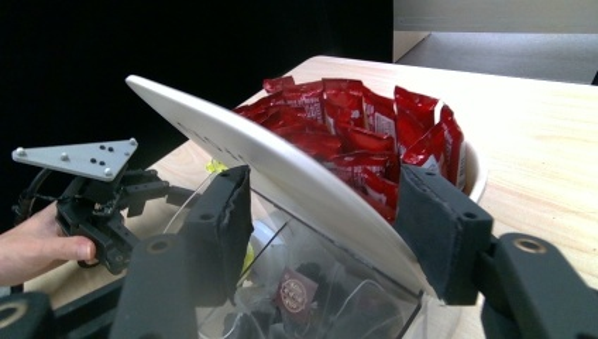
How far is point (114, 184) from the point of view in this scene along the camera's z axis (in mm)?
291

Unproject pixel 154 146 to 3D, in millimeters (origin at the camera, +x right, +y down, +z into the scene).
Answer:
(-398, -63, 845)

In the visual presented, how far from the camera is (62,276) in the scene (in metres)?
0.363

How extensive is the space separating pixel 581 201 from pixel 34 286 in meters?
0.572

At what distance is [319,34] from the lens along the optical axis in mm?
1185

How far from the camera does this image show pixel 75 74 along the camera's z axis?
665 millimetres

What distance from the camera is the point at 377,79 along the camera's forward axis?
495 mm

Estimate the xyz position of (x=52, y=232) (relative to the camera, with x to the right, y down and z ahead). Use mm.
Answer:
(-244, 63, 302)

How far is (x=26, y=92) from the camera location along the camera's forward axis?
61.6 cm

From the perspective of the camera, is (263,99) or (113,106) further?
(113,106)

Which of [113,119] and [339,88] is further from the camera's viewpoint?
[113,119]

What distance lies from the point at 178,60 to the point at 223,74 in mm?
149

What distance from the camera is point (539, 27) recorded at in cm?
128.4

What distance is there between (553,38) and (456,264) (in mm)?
1879

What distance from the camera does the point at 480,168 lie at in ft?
0.440

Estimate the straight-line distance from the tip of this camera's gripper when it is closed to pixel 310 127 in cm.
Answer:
6.1

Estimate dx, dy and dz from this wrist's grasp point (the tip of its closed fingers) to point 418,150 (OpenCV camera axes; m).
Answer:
(0.040, -0.014, 0.013)

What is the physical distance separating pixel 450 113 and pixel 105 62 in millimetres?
791

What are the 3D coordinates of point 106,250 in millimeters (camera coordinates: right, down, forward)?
(-174, 74, 276)

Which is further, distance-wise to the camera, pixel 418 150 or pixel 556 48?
pixel 556 48

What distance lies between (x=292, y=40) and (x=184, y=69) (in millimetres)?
439

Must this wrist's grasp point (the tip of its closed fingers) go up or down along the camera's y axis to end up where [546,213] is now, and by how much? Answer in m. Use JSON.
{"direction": "down", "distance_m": 0.031}

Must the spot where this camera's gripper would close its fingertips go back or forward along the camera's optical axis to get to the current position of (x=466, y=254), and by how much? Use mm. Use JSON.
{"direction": "back", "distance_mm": 43}

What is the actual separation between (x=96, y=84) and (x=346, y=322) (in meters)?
0.790

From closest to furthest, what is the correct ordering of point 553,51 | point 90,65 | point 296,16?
point 90,65 → point 296,16 → point 553,51

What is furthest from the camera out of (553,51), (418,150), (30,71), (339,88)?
(553,51)

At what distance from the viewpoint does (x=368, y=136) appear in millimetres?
148
